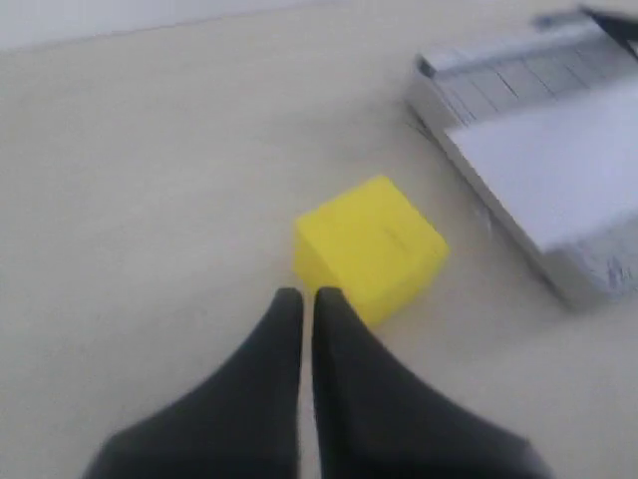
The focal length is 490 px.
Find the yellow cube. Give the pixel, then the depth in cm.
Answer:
(371, 244), 26.4 cm

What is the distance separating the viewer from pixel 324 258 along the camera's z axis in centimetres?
25.7

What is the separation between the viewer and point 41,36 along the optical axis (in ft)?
1.378

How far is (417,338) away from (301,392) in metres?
0.075

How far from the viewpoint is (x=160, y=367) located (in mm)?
286

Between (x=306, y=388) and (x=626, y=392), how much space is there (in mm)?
178

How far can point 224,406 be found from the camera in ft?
0.217

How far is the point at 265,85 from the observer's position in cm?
42.2

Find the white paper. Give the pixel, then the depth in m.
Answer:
(558,165), 0.326 m

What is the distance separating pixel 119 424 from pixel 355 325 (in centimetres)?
22.7

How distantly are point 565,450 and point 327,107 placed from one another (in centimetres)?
28.8

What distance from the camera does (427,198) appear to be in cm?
35.6

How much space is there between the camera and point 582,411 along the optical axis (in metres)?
0.270

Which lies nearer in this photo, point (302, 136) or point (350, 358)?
point (350, 358)

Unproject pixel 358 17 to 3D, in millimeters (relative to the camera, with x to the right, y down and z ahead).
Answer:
(40, -195, 482)

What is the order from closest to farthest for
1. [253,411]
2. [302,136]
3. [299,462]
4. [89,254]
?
1. [253,411]
2. [299,462]
3. [89,254]
4. [302,136]

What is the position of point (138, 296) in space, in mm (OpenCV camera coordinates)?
(-113, 50, 311)

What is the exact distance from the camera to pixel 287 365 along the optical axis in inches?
3.18

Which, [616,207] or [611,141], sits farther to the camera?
[611,141]
